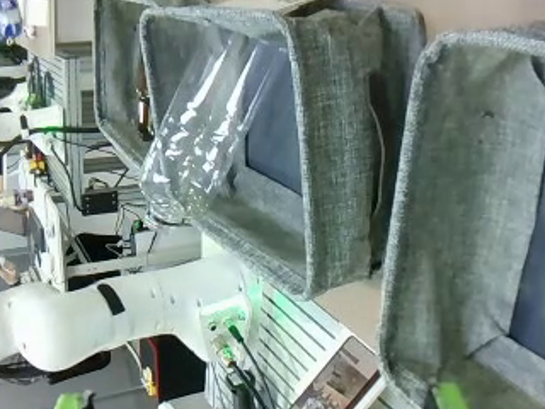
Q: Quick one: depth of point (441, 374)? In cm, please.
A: Approximately 38.7 centimeters.
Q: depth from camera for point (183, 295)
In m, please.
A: Approximately 1.004 meters.
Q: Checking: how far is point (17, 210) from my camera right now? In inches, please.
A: Approximately 122.7 inches.
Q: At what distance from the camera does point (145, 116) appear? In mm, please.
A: Approximately 951 millimeters.
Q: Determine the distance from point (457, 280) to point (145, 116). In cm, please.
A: Approximately 67.1 centimeters.
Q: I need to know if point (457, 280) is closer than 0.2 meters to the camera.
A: No.
